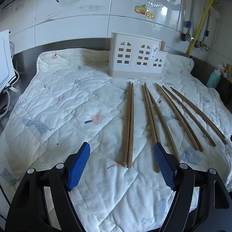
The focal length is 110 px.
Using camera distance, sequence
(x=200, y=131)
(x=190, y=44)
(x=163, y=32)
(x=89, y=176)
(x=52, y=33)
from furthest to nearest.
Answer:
(x=190, y=44) > (x=163, y=32) > (x=52, y=33) > (x=200, y=131) > (x=89, y=176)

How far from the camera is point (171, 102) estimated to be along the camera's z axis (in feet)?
0.848

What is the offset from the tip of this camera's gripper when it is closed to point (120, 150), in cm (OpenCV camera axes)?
(-0.1, 1.8, 2.9)

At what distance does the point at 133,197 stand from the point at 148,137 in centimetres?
10.3

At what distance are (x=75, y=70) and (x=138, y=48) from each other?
0.753 feet

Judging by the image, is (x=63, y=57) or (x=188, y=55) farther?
(x=188, y=55)

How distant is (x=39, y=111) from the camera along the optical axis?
20.0cm

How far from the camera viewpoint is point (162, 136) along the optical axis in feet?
0.606

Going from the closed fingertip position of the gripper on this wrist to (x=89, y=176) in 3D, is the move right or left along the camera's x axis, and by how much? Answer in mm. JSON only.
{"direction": "left", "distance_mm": 42}

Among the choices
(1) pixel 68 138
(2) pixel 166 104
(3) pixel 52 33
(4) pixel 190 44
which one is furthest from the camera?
(4) pixel 190 44

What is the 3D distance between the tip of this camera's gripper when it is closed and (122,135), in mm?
49

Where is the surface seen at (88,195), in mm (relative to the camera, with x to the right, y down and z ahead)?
(-36, 98, 108)

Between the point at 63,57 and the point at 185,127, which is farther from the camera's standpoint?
the point at 63,57

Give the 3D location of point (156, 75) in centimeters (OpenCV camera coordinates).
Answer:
(14.4, -14.6, 36.2)

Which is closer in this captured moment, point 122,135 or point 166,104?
point 122,135

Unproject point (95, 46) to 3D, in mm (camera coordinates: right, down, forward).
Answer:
(-86, -280, 377)

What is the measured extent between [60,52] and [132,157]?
1.469ft

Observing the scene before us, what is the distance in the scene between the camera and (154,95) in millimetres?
279

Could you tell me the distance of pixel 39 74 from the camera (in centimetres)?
33.9

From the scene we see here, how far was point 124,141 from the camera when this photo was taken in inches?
6.80

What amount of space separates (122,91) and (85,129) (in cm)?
14.5

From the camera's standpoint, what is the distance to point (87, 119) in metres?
0.197

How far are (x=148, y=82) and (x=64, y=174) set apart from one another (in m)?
0.331

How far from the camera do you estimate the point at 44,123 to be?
179 mm

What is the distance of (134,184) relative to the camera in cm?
12.4

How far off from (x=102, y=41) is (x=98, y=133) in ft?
1.248

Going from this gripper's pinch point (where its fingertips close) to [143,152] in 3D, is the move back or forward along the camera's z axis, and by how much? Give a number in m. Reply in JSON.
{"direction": "forward", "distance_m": 0.030}
